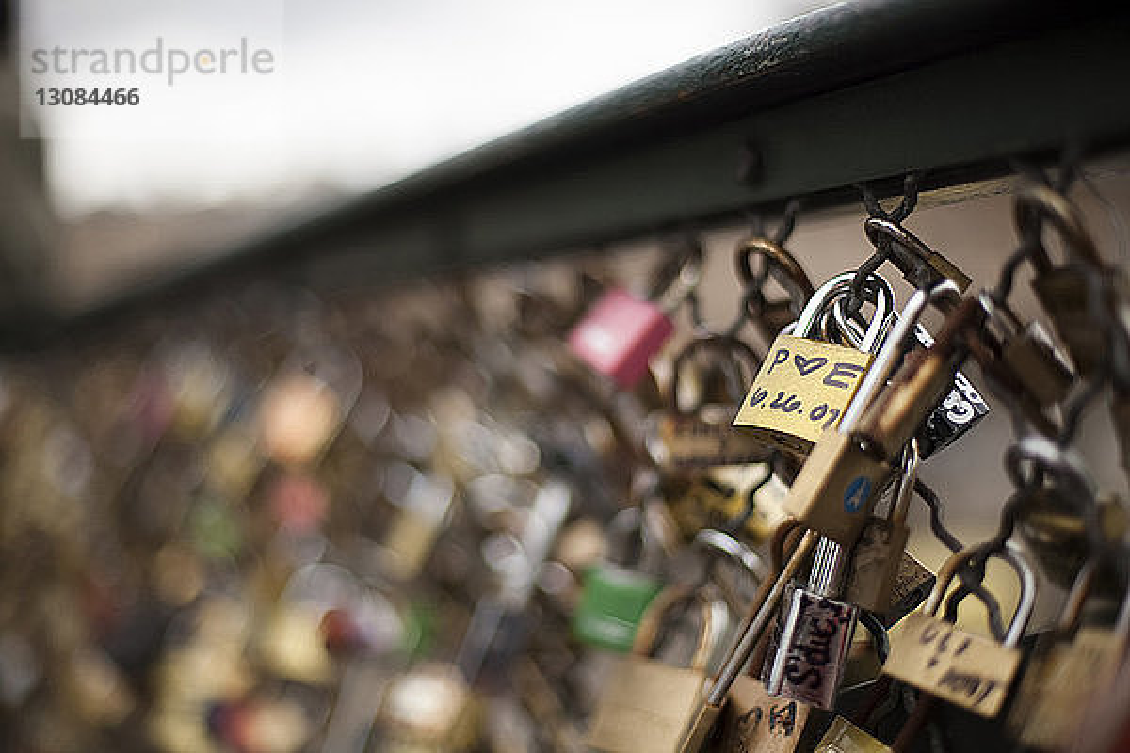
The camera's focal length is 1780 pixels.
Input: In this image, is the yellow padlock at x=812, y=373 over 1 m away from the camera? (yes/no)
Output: No
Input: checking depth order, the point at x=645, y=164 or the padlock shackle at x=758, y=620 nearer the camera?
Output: padlock shackle at x=758, y=620
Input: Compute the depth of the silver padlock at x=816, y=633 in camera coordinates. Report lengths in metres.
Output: 0.501
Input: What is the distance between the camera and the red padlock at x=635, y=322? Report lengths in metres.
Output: 0.646
